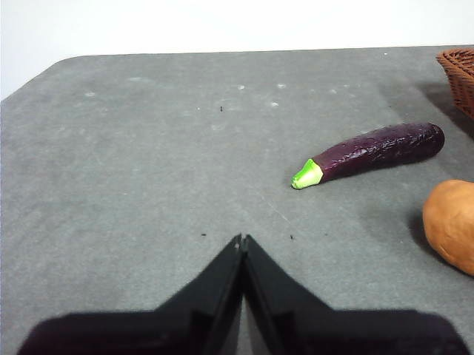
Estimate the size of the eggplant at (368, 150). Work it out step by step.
Real span: about 15.1 cm
Edge pixels: (303, 166), (442, 134)
Apparent span = sqrt((442 - 303)^2 + (166 - 134)^2) = 143 px
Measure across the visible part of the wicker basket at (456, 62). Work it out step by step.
Real span: about 7.6 cm
Edge pixels: (455, 49), (455, 104)
Apparent span = 104 - 49 = 55 px
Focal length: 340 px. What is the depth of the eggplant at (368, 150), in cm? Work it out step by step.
Depth = focal length * real span / apparent span = 340 * 15.1 / 143 = 35.9 cm
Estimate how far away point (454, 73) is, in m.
0.411
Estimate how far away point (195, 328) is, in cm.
5.7
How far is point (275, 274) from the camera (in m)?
0.096
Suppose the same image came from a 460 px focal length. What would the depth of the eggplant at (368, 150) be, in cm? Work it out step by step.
Depth = focal length * real span / apparent span = 460 * 15.1 / 143 = 48.6 cm
